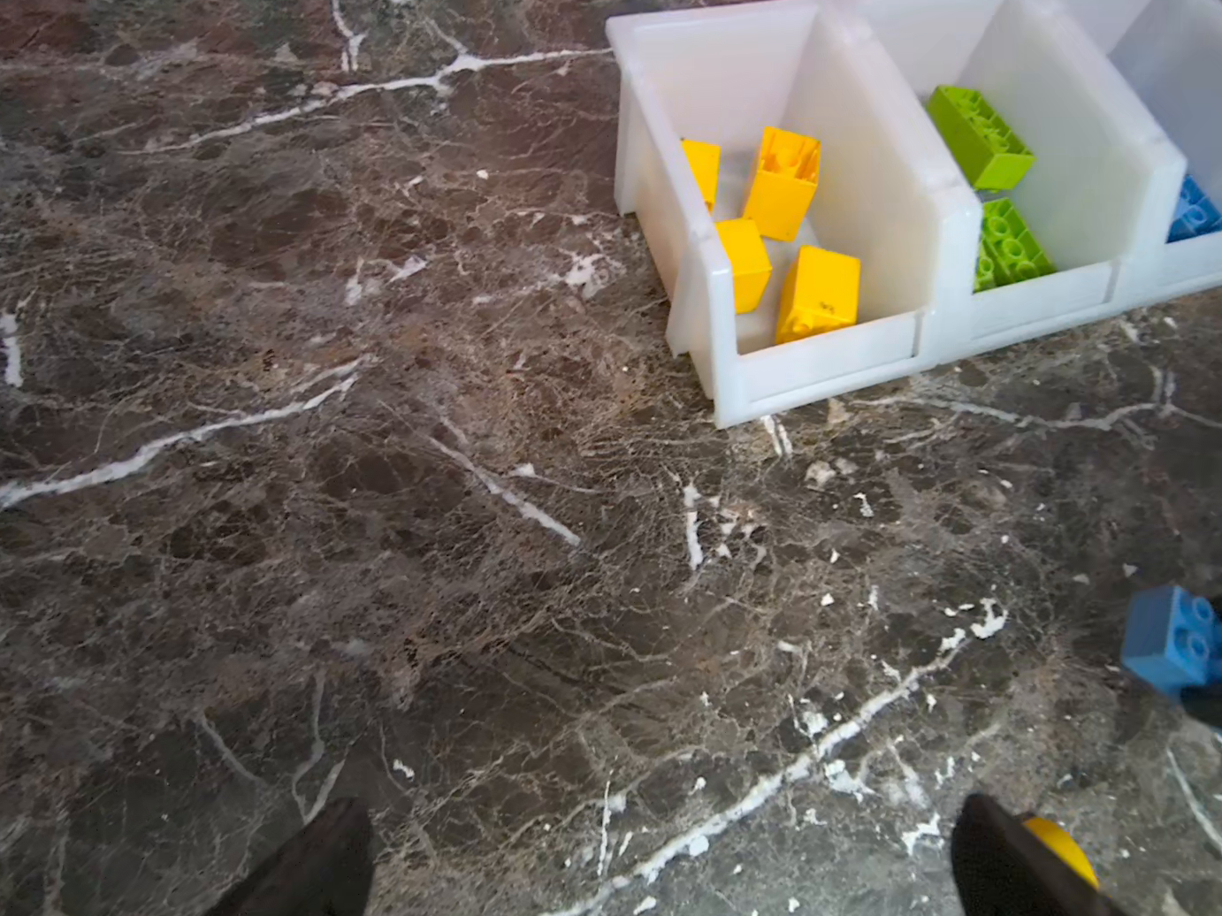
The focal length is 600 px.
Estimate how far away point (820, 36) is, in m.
0.304
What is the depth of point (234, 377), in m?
0.281
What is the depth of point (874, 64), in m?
0.290
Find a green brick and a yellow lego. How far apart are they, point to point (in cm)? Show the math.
Green brick: at (994, 158), depth ≈ 32.7 cm
Yellow lego: at (788, 162), depth ≈ 31.8 cm
Offset across the image ≈ 11.5 cm
Depth offset = 32.7 − 31.8 = 0.9 cm
Total distance = √(offset across the image² + depth offset²) = √(11.5² + 0.9²) = 11.5 cm
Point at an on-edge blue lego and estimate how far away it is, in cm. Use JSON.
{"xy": [1195, 221], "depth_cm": 35.8}
